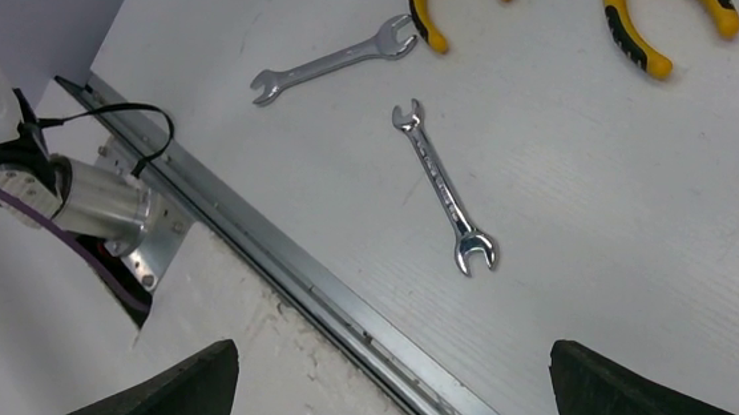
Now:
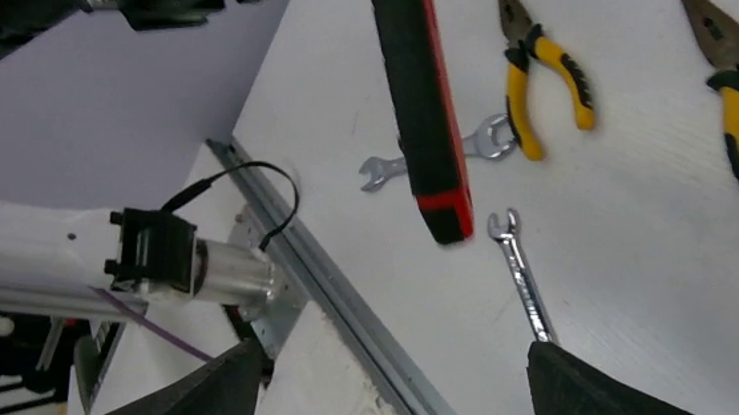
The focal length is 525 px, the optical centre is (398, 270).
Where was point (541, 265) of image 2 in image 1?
[447, 146]
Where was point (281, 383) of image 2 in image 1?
[161, 316]
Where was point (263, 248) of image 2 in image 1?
[137, 174]
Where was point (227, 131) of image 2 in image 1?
[84, 69]
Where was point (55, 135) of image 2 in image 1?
out of view
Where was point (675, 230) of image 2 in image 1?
[568, 96]
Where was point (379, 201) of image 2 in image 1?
[273, 112]
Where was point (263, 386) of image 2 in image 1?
[138, 324]
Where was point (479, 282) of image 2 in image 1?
[385, 172]
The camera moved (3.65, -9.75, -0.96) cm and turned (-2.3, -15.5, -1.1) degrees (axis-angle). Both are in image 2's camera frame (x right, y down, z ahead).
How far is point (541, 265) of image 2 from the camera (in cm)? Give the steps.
Same point in image 1: (447, 146)
Lens distortion: small
With the camera's turn undone = (447, 146) rotated by (2.3, 15.5, 1.1) degrees = (602, 117)
Shift in y = 117 - 265 = -148 px
Pixels from centre = 117 - 270 = -153 px
Depth = (focal length * move down - pixels from centre * move ahead) / shift = (525 * (-9.75) - (-153) * (-0.96)) / (-148) = (-5118.75 - 146.88) / (-148) = -5265.63 / (-148) = 35.6 cm
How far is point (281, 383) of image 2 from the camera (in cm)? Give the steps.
Same point in image 1: (161, 316)
Lens distortion: small
With the camera's turn undone = (161, 316) rotated by (2.3, 15.5, 1.1) degrees = (317, 289)
Shift in y = 289 - 383 = -94 px
Pixels from centre = 289 - 270 = 19 px
Depth = (focal length * move down - pixels from centre * move ahead) / shift = (525 * (-9.75) - 19 * (-0.96)) / (-94) = (-5118.75 - (-18.24)) / (-94) = -5100.51 / (-94) = 54.3 cm
